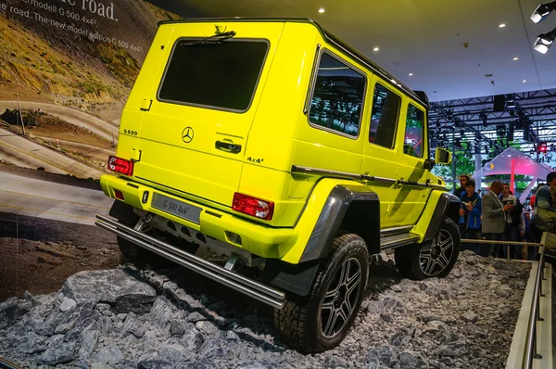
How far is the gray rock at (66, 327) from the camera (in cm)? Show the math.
Edge pixels: (54, 331), (74, 324)
Actual span ≈ 14.6 cm
Span in pixels = √((74 − 54)² + (331 − 324)²) = 21 px
Focal length ≈ 370 px
Distance from the camera = focal length × actual span ÷ span in pixels = 370 × 14.6 ÷ 21 = 257.2 cm
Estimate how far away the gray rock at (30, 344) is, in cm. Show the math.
Edge pixels: (18, 338), (46, 338)
Actual span ≈ 19.0 cm
Span in pixels = 46 − 18 = 28 px
Distance from the camera = focal length × actual span ÷ span in pixels = 370 × 19.0 ÷ 28 = 251.1 cm
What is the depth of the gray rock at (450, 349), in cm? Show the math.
Edge pixels: (434, 354), (467, 345)
Actual span ≈ 24.7 cm
Span in pixels = √((467 − 434)² + (354 − 345)²) = 34 px
Distance from the camera = focal length × actual span ÷ span in pixels = 370 × 24.7 ÷ 34 = 268.8 cm
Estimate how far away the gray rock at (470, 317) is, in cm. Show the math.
Edge pixels: (460, 316), (477, 316)
Actual span ≈ 15.8 cm
Span in pixels = 477 − 460 = 17 px
Distance from the camera = focal length × actual span ÷ span in pixels = 370 × 15.8 ÷ 17 = 343.9 cm
